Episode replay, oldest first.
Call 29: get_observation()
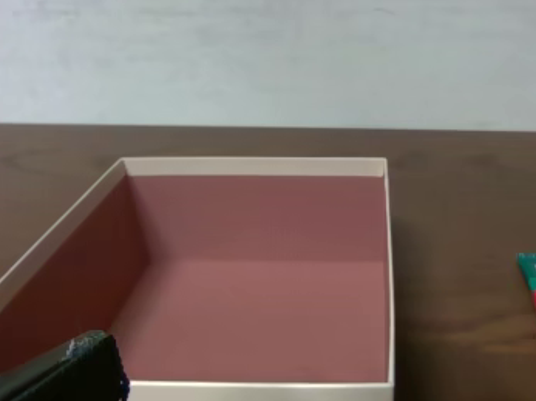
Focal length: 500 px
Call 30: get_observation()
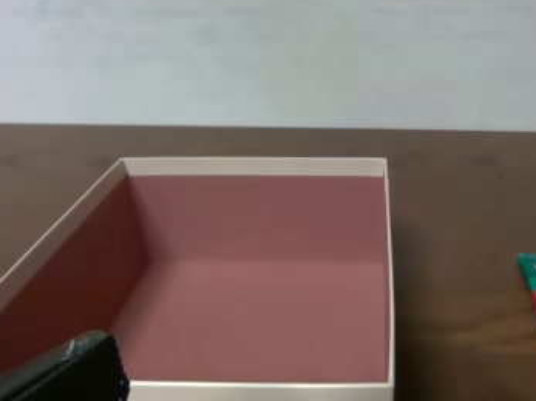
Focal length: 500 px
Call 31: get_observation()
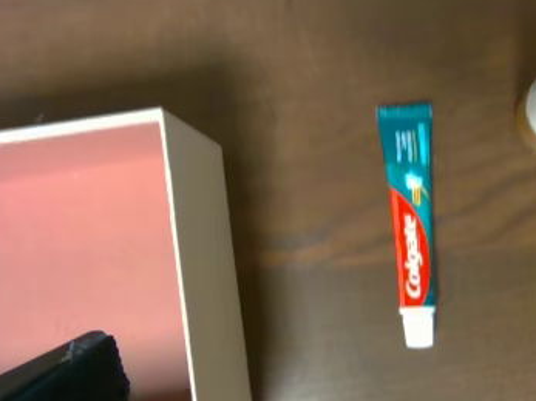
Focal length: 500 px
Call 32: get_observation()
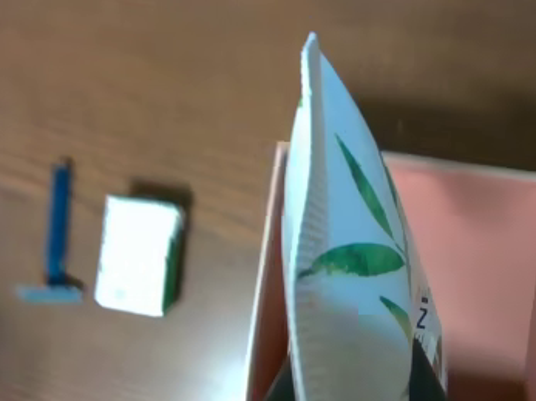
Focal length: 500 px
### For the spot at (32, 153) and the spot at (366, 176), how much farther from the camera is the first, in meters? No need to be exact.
0.38

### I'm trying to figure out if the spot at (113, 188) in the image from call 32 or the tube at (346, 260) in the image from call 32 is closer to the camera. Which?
tube at (346, 260) in the image from call 32

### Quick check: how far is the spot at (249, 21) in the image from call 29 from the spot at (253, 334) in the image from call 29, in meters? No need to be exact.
0.37

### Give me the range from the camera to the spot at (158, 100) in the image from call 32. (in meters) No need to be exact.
0.44

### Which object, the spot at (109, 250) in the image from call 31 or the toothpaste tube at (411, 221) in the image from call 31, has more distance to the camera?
spot at (109, 250) in the image from call 31

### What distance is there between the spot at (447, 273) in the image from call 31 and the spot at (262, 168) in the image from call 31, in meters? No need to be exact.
0.13

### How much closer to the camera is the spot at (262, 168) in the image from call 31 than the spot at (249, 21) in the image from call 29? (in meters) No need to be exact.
0.24

